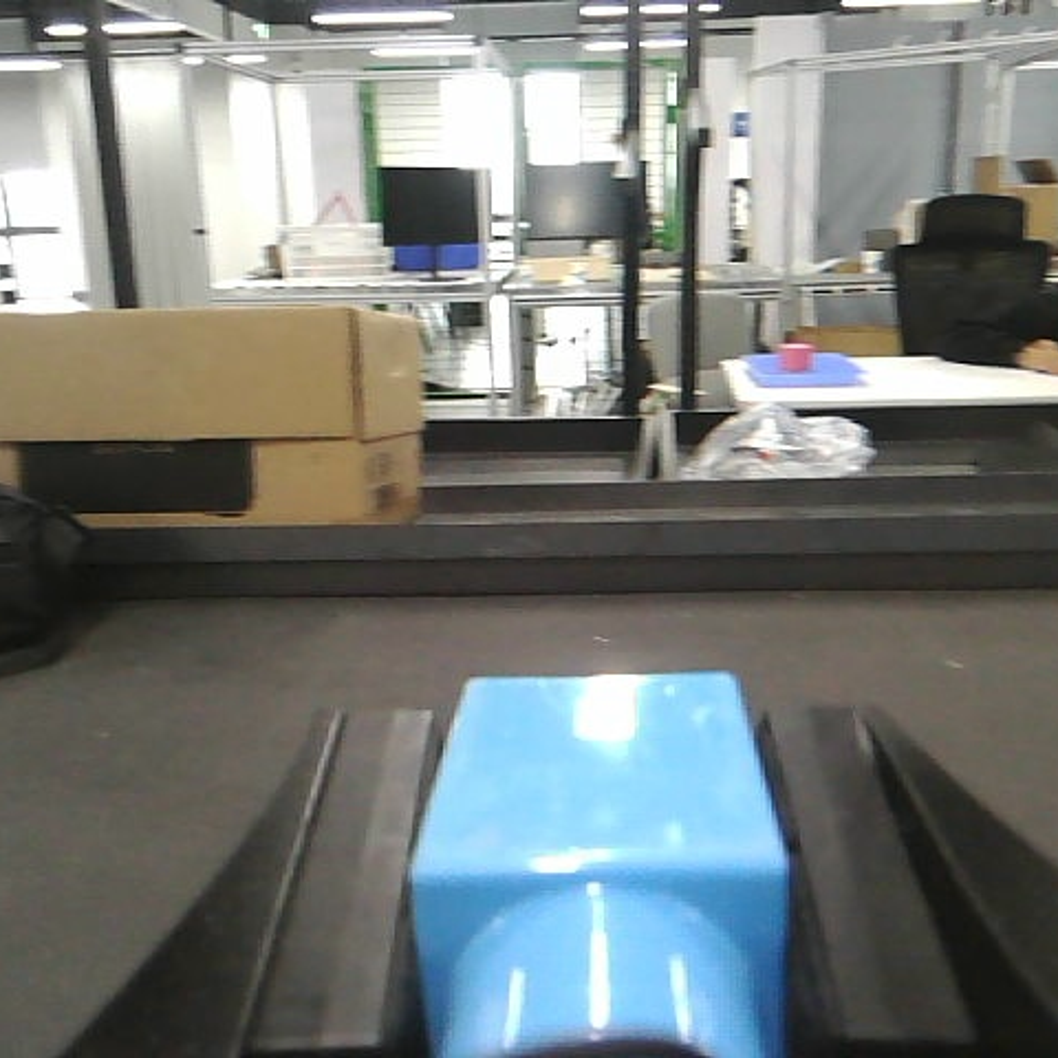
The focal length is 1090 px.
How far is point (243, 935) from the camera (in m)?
0.080
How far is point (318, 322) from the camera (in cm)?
104.2
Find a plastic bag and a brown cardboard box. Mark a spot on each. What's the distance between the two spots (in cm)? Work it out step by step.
Plastic bag: pixel (761, 441), depth ≈ 173.9 cm
Brown cardboard box: pixel (135, 417), depth ≈ 107.3 cm
Difference in the image plane ≈ 72.1 cm
Depth difference = 173.9 − 107.3 = 66.6 cm
Total distance = √(difference in the image plane² + depth difference²) = √(72.1² + 66.6²) = 98.2 cm
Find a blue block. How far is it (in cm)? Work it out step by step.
Pixel: (600, 865)
Opposite edges: (413, 865), (787, 865)
Apparent size = 787 − 413 = 374 px
Real size ≈ 2.8 cm
Distance = focal length × real size / apparent size = 1090 × 2.8 / 374 = 8.2 cm
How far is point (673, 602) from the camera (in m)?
1.038
